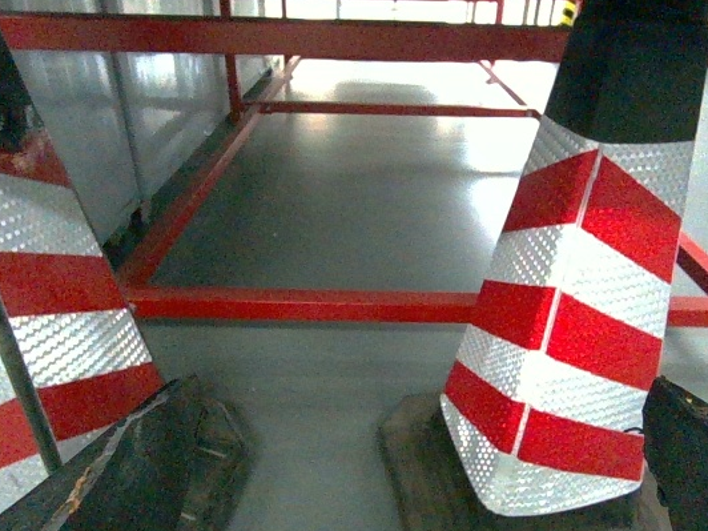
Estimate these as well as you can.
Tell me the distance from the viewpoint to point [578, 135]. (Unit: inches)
Around 17.7 in
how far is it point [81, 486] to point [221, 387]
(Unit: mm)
Around 861 mm
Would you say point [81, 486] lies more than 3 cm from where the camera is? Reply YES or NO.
YES
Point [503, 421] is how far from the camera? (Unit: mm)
Around 552 mm
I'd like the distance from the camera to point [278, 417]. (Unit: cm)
Around 83.7 cm
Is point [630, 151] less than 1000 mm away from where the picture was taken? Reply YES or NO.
YES
